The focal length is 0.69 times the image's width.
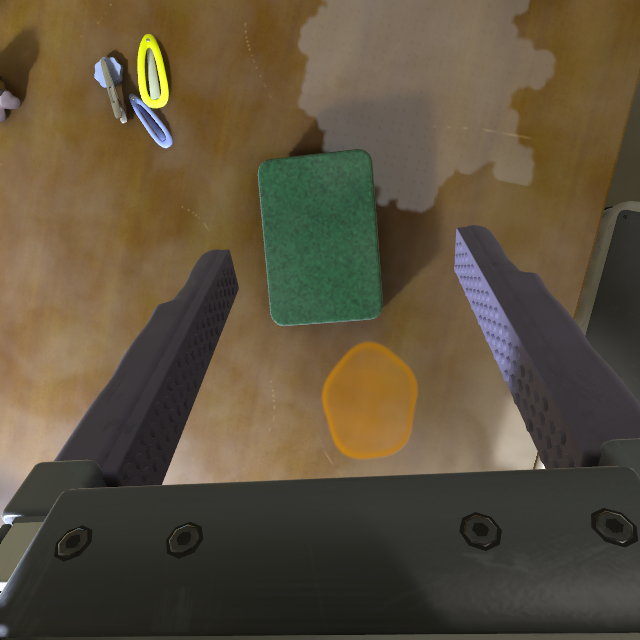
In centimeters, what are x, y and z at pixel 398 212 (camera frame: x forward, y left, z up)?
(28.0, -4.9, 6.7)

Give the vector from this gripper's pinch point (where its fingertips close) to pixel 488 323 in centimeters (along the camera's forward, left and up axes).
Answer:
(-4.3, -3.8, -2.3)

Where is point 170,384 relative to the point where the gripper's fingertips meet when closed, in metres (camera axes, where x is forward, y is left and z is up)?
(-0.060, 0.043, -0.038)

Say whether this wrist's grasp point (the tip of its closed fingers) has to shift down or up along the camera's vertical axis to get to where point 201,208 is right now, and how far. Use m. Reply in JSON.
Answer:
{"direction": "up", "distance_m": 0.050}

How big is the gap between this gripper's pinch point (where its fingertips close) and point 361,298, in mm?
90

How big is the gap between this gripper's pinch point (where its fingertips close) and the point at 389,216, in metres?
0.127

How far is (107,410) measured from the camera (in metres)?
0.096

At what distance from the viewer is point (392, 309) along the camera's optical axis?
28.5 centimetres

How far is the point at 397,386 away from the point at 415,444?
0.039 m

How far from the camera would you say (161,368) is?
108 mm

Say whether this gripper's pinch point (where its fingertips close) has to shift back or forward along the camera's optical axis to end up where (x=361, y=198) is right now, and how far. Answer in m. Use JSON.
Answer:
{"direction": "forward", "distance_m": 0.084}

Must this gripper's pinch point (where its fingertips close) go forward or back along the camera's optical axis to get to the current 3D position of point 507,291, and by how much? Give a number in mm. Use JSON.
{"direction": "back", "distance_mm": 49}

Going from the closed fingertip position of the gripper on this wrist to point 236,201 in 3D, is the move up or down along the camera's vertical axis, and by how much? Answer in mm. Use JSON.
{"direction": "up", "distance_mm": 53}

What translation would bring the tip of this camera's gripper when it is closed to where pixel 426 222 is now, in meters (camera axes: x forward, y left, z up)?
(0.113, -0.058, 0.038)

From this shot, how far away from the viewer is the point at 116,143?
0.294 m

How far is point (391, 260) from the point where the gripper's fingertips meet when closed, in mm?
123

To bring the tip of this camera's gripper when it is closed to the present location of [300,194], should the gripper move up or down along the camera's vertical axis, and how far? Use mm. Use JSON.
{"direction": "up", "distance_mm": 48}

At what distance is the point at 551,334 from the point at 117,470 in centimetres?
9.3

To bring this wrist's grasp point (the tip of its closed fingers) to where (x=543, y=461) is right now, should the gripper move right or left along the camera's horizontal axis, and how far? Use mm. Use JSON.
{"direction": "right", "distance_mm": 37}

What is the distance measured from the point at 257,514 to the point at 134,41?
0.325 meters
